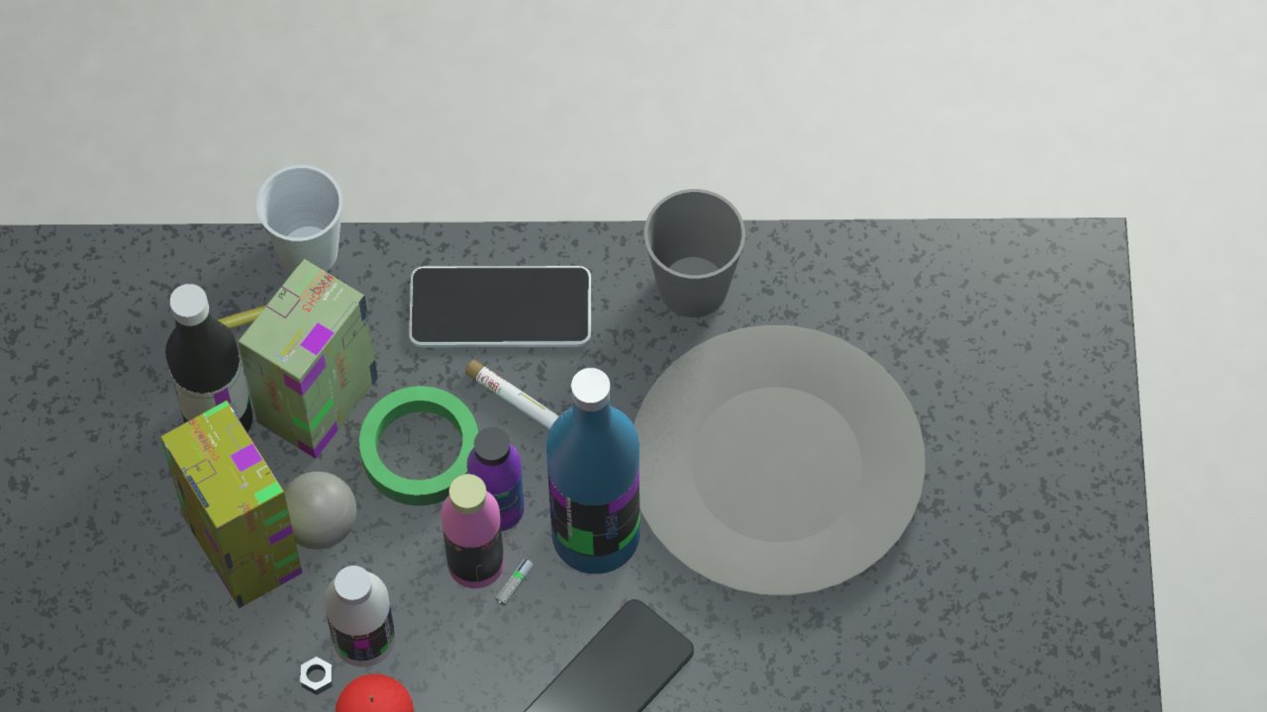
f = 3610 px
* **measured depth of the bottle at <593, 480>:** 2.92 metres
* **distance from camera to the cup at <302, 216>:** 3.22 metres
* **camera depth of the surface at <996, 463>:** 3.14 metres
